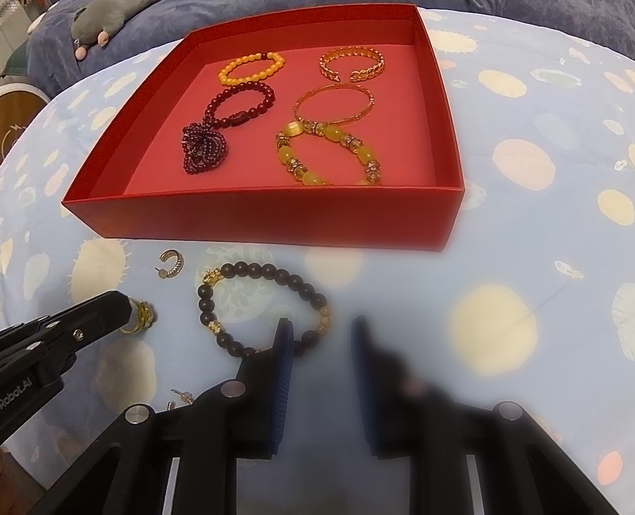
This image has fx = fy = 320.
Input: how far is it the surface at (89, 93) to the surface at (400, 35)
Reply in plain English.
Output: The estimated distance from the surface at (400, 35) to the surface at (89, 93) is 19.5 inches.
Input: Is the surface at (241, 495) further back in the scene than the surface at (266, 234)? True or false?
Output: False
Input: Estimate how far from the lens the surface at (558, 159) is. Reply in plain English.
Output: The surface at (558, 159) has a depth from the camera of 6.7 inches.
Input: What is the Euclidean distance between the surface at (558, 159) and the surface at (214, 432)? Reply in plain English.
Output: The real-world distance between the surface at (558, 159) and the surface at (214, 432) is approximately 9.7 inches.
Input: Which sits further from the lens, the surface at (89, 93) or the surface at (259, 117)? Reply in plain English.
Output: When the surface at (259, 117) and the surface at (89, 93) are compared by camera distance, the farther is the surface at (89, 93).
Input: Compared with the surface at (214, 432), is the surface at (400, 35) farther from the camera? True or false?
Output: True
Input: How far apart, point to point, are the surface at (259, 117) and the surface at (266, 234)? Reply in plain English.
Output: Between the surface at (259, 117) and the surface at (266, 234), the distance is 4.8 inches.
